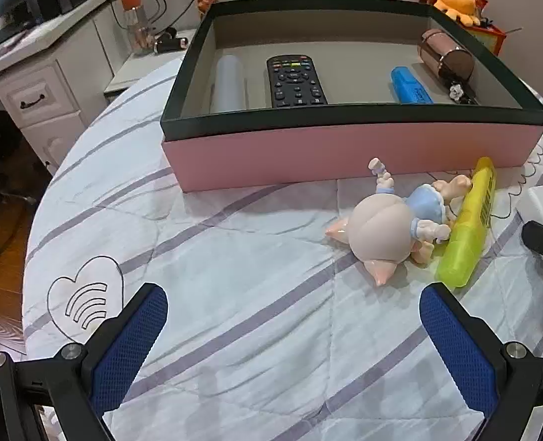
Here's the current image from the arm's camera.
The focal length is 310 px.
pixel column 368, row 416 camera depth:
119 mm
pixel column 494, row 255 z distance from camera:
158 mm
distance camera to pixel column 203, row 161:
182 mm
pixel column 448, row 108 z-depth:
156 mm
